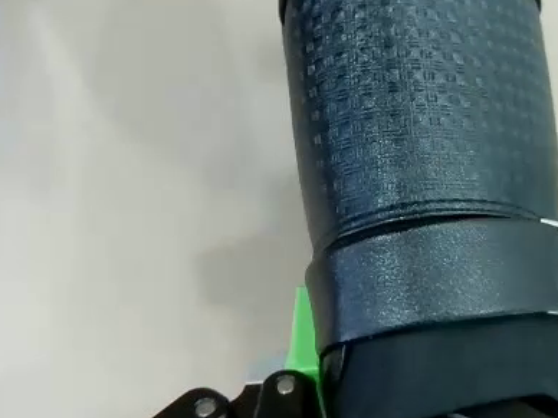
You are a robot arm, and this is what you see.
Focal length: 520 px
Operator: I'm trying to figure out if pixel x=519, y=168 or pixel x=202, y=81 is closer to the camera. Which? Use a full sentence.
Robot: Of the two, pixel x=519, y=168 and pixel x=202, y=81, the one nearest the camera is pixel x=519, y=168.
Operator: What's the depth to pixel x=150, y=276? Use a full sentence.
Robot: From where the picture was taken, pixel x=150, y=276 is about 0.262m away.
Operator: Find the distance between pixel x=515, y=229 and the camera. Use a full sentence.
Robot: The range from the camera to pixel x=515, y=229 is 0.101m.
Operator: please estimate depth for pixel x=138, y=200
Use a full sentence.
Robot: In this image, the depth of pixel x=138, y=200 is roughly 0.253m.
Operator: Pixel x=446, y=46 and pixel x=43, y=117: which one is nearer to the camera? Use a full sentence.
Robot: From the camera's viewpoint, the closer of pixel x=446, y=46 and pixel x=43, y=117 is pixel x=446, y=46.
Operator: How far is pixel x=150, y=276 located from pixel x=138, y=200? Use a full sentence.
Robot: Pixel x=138, y=200 lies at a distance from pixel x=150, y=276 of about 0.040m.
